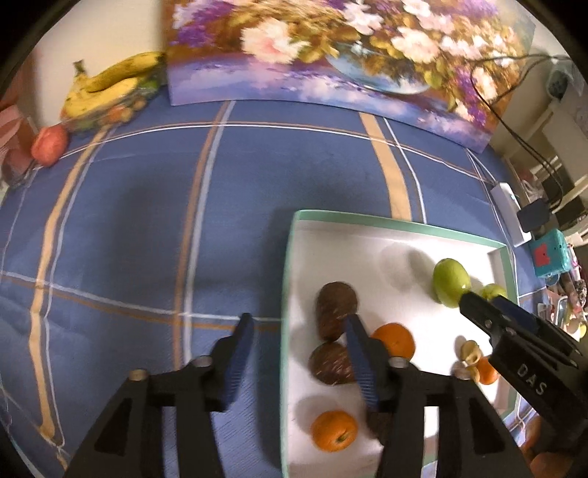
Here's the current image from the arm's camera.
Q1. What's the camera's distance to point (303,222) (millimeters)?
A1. About 182 mm from the camera.

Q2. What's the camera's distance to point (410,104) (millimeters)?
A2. About 262 mm from the camera.

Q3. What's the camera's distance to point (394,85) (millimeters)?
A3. About 239 mm from the camera.

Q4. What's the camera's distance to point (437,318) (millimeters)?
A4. About 187 mm from the camera.

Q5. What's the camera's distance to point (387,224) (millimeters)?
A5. About 188 mm from the camera.

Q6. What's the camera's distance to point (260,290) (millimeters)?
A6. About 177 mm from the camera.

